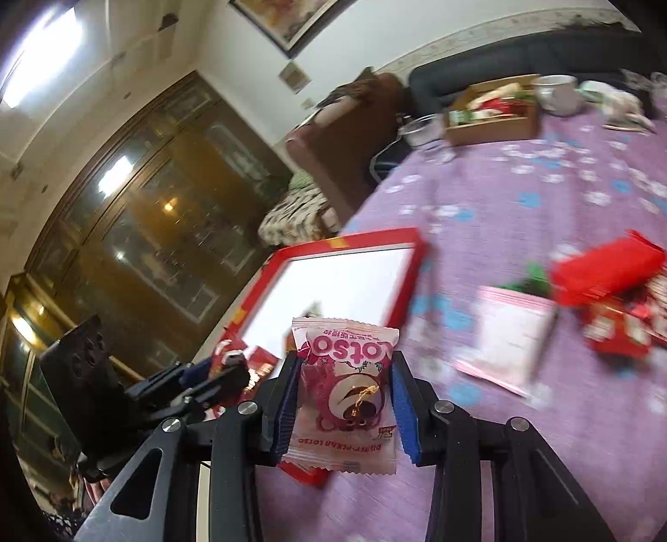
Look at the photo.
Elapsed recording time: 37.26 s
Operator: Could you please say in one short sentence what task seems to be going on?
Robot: A gripper is picking up or moving a small pink packet over a table.
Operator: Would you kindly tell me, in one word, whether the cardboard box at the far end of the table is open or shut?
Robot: Open
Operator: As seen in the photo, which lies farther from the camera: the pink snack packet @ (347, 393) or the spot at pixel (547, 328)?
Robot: The spot at pixel (547, 328)
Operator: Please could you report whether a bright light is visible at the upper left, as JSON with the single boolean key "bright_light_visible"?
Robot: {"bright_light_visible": true}
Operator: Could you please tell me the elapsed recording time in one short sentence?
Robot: The elapsed recording time is 37.26 s.
